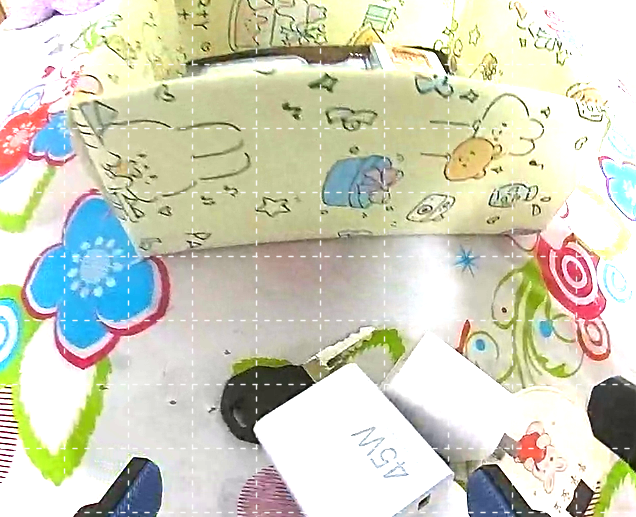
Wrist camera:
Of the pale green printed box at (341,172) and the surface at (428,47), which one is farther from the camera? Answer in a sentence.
Out of the surface at (428,47) and the pale green printed box at (341,172), the one further from the camera is the surface at (428,47).
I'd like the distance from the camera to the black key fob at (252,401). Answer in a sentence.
The photo places the black key fob at (252,401) at a depth of 6.1 inches.
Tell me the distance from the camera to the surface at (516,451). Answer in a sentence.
The photo places the surface at (516,451) at a depth of 5.8 inches.
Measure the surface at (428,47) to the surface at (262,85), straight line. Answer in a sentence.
The 3D distance between the surface at (428,47) and the surface at (262,85) comes to 7.8 inches.
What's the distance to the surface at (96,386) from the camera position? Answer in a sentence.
Along the camera's viewing axis, the surface at (96,386) is 6.1 inches out.
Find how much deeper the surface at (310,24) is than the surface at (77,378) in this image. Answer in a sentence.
Depth-wise, the surface at (310,24) exceeds the surface at (77,378) by 2.9 inches.
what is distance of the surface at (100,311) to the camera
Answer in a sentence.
From the viewpoint of this photo, the surface at (100,311) is 6.7 inches away.
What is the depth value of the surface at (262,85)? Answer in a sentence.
Looking through the camera, the surface at (262,85) is about 4.3 inches away.
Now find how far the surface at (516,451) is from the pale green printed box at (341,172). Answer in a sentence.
Going straight from the pale green printed box at (341,172) to the surface at (516,451) covers 5.4 inches.
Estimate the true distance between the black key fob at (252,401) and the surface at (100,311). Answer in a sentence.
A straight line from the black key fob at (252,401) to the surface at (100,311) would be 3.3 inches long.
